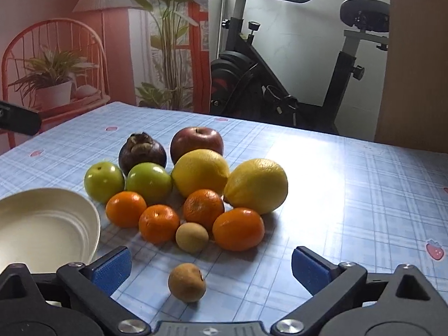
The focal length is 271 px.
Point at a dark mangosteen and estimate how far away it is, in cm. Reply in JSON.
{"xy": [141, 153], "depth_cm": 29.8}
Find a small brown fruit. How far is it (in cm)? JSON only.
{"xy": [192, 238], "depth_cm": 21.9}
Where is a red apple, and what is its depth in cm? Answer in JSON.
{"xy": [196, 141], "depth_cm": 30.9}
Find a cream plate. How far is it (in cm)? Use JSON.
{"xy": [13, 233], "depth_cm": 24.0}
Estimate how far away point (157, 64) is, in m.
1.046
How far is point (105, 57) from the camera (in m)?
0.897
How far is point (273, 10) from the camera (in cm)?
120.3
